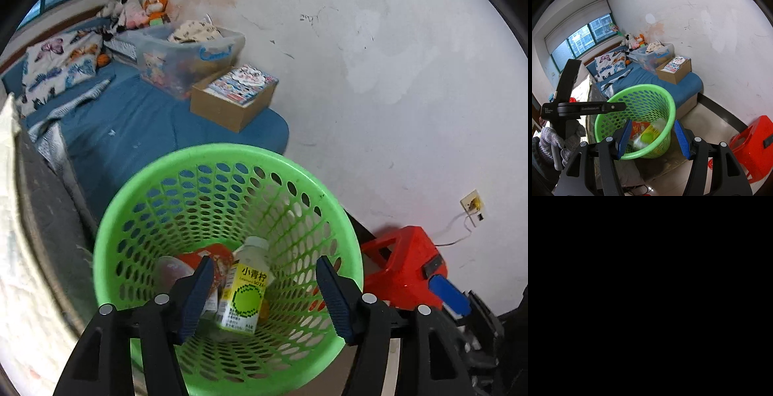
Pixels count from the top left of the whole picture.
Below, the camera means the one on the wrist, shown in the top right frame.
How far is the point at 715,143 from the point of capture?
599 mm

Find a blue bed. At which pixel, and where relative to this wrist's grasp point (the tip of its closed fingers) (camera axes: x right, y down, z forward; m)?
[682, 87], offset (0.230, -0.113, 0.573)

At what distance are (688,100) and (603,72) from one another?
1.384 meters

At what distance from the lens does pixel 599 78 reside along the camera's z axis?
4.593 feet

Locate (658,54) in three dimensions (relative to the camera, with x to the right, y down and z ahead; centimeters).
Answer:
(4.8, -39.1, 77.7)

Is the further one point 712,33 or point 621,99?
point 712,33

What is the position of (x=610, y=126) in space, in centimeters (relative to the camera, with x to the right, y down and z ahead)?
(-16.7, 11.6, 32.4)

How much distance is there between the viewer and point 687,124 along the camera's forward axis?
821mm

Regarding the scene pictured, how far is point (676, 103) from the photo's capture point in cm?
66.3

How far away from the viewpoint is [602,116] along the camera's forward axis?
30.5 centimetres

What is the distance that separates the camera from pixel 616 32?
75.73 inches

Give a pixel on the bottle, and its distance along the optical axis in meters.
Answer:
[648,136], 0.319 meters

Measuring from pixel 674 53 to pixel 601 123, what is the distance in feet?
2.955

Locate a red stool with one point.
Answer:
(755, 143)

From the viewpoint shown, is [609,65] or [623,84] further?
[609,65]

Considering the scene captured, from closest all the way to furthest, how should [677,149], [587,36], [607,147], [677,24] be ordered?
1. [607,147]
2. [677,149]
3. [677,24]
4. [587,36]

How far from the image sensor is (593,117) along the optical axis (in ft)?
0.974

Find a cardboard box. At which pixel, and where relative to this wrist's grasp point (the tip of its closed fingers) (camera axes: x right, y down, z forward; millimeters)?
[675,71], offset (177, -250, 588)

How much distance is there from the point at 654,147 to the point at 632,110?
0.262 meters

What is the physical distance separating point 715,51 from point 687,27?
11.23 inches

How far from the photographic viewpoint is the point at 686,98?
69.8cm
